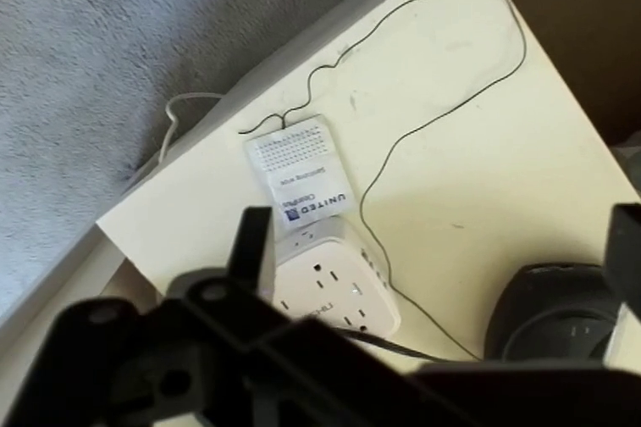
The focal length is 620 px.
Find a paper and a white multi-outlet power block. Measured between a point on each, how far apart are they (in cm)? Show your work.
Paper: at (300, 170), depth ≈ 47.6 cm
White multi-outlet power block: at (336, 285), depth ≈ 46.5 cm
Gap across the image ≈ 9.0 cm
Depth gap = 47.6 - 46.5 = 1.1 cm
Total distance = sqrt(gap across the image^2 + depth gap^2) = sqrt(9.0^2 + 1.1^2) = 9.1 cm
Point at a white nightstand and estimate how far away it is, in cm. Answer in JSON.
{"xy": [501, 196], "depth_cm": 48.2}
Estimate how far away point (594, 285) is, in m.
0.465
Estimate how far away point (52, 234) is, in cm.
123.3
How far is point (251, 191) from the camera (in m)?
0.487
